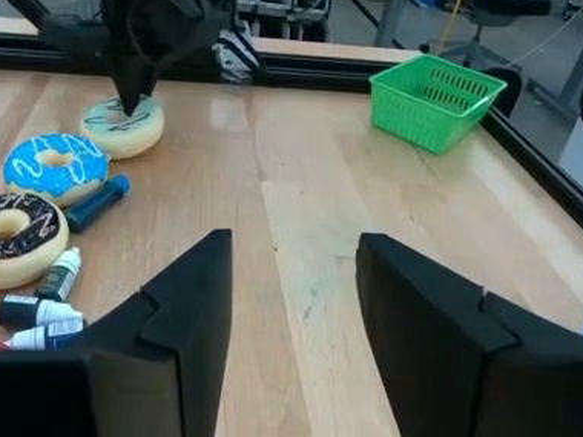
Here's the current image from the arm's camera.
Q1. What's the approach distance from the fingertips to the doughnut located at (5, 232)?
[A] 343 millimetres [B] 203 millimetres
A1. B

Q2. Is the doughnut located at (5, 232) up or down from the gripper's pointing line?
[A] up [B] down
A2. B

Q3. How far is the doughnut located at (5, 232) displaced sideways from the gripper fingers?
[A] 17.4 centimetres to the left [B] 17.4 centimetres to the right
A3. A

